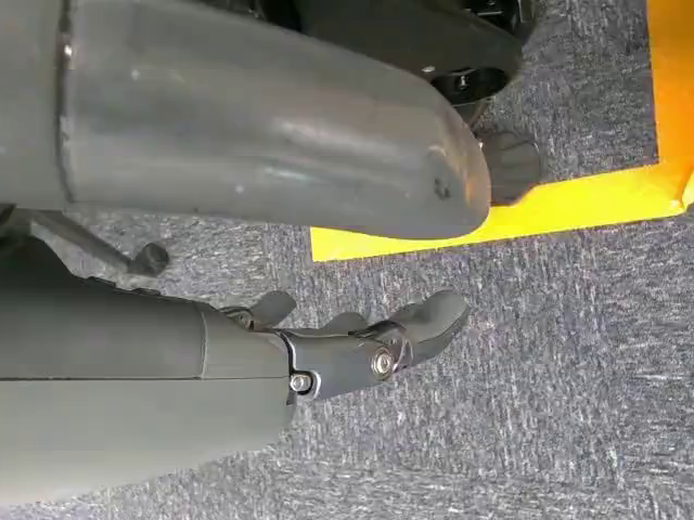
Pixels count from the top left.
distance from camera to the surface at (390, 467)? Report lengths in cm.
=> 69.6 cm.
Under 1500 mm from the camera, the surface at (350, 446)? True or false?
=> True
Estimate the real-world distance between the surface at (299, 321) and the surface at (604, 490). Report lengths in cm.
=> roughly 48.1 cm
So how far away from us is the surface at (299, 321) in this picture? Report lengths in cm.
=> It's roughly 78.6 cm from the lens.
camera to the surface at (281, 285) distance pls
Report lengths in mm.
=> Maybe 806 mm.
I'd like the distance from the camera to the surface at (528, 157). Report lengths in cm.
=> Approximately 59.9 cm.
